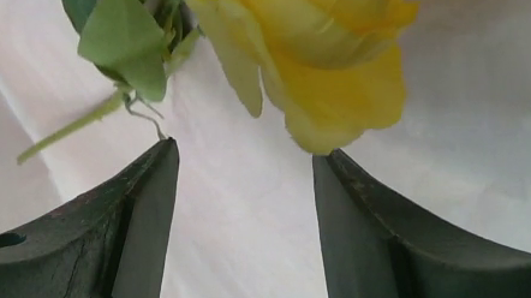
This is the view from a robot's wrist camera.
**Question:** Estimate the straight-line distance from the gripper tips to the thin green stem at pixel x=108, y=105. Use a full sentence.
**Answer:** The distance from the fingertips to the thin green stem at pixel x=108, y=105 is 0.135 metres.

